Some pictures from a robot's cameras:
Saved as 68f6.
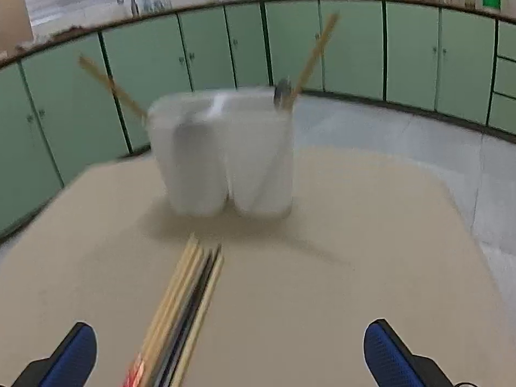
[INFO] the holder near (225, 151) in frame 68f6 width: 0.14m
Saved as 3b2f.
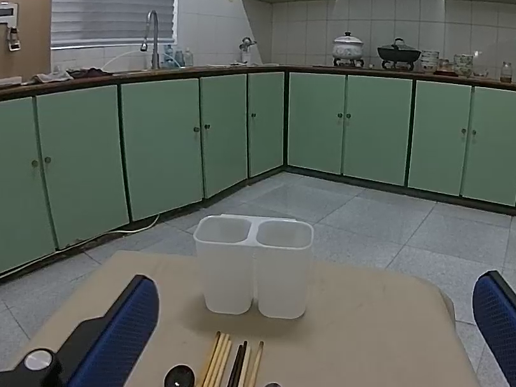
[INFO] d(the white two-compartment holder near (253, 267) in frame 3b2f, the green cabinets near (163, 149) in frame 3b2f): 1.59m
